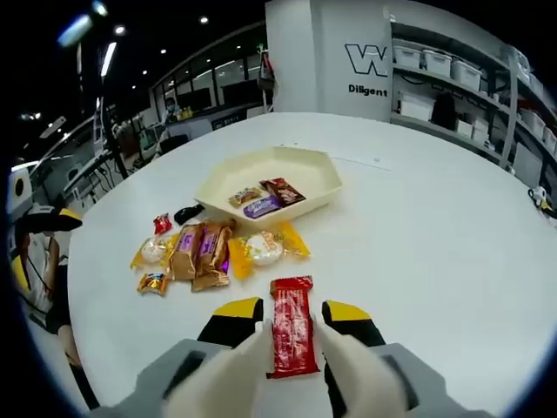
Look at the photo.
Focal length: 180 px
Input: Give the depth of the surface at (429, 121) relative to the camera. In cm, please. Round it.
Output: 128 centimetres
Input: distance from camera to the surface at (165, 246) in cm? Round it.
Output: 18 centimetres
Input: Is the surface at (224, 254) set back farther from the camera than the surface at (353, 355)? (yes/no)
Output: yes
